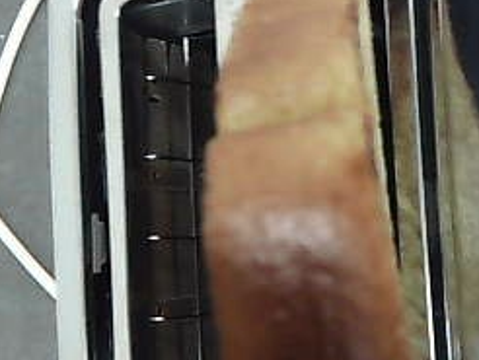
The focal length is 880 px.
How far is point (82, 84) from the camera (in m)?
0.27
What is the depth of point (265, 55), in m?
0.09
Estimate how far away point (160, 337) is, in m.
0.27
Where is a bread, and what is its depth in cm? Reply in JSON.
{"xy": [298, 234], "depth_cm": 7.7}
